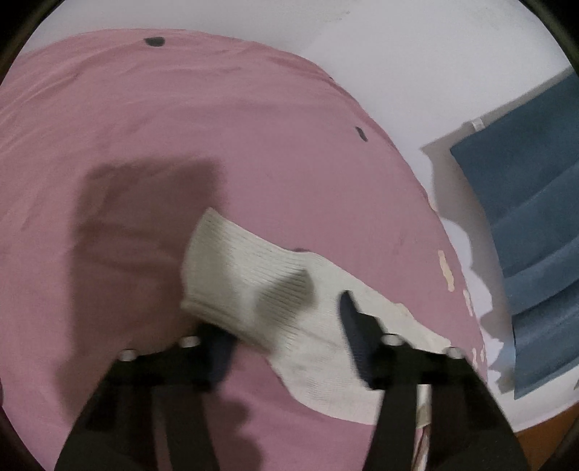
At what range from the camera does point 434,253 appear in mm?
411

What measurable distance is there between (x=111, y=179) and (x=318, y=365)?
174mm

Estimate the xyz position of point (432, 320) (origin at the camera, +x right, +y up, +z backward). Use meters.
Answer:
(0.227, -0.127, -0.288)

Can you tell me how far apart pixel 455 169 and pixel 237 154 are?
69.2cm

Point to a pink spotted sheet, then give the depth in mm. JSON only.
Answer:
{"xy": [253, 127], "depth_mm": 192}

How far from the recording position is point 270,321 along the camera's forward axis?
0.412ft

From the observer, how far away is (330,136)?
11.61 inches

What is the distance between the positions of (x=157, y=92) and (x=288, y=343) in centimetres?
22.3

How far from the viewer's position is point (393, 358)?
6.3 cm

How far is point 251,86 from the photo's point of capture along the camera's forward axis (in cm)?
22.8

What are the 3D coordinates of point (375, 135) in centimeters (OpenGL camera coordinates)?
(20.7, 26.0, -47.3)

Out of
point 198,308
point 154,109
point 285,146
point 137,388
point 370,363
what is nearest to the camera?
point 137,388

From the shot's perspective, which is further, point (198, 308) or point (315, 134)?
point (315, 134)

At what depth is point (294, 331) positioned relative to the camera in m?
0.132

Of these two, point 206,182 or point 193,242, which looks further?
point 206,182

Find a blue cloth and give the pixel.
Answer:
[536,225]

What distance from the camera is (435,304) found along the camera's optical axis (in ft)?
1.042

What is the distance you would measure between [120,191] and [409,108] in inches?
29.03

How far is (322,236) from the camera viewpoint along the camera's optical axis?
0.188 m
